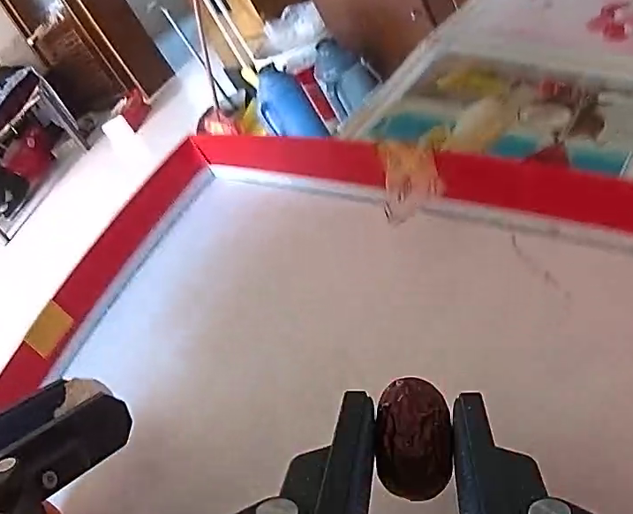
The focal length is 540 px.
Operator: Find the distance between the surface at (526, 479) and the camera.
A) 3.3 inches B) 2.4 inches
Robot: A
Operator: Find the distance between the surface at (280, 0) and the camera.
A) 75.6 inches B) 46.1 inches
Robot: A
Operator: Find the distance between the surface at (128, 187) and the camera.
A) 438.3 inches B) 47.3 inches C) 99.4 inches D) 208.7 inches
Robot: C
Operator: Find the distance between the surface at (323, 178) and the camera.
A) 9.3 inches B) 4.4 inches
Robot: A
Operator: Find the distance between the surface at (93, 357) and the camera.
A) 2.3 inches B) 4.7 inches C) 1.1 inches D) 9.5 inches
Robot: D
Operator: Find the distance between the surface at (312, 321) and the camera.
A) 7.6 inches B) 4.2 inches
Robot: A
